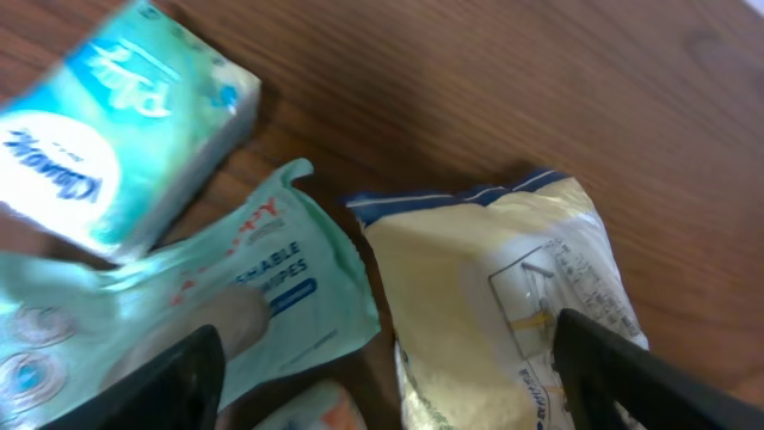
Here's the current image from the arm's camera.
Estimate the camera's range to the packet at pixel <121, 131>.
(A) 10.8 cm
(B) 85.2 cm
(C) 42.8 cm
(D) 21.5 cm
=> (A)
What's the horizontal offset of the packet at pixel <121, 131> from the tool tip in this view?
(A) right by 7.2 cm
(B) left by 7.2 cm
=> (B)
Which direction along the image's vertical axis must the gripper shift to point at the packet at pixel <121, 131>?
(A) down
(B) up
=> (B)
